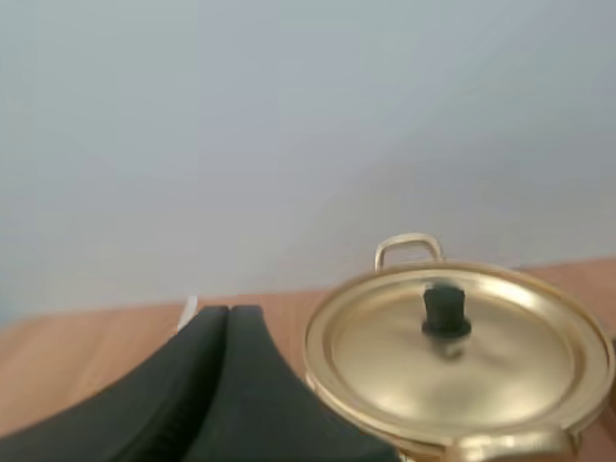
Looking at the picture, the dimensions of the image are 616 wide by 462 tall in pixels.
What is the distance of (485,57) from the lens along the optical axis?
0.424m

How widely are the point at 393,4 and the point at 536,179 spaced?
0.694ft

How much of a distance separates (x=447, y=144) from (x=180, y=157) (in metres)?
0.251

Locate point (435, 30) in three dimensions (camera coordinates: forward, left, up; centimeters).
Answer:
(41.5, -10.8, 17.1)

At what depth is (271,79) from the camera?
0.431 metres

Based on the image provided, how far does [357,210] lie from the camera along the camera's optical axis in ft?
1.584

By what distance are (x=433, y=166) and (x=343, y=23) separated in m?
0.155

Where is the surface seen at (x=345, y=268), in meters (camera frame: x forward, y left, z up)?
(0.509, -0.038, -0.038)

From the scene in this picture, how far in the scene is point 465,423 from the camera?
23.7 centimetres

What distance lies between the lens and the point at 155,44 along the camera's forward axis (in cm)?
41.7

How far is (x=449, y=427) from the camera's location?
0.235 metres

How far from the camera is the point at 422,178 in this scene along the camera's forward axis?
1.539ft

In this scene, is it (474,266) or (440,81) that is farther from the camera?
(440,81)

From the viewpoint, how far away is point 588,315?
11.61 inches

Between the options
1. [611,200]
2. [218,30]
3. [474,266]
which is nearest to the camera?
[474,266]

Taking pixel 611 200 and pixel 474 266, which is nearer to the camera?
pixel 474 266

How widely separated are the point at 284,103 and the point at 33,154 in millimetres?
248

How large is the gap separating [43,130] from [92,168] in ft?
0.185

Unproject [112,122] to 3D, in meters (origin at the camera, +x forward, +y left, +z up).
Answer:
(0.446, 0.183, 0.101)

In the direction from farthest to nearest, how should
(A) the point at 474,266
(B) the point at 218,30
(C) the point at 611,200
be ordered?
(C) the point at 611,200 → (B) the point at 218,30 → (A) the point at 474,266

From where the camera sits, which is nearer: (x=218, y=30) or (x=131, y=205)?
(x=218, y=30)

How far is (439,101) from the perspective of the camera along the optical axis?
0.439 m

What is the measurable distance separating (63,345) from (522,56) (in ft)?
1.644
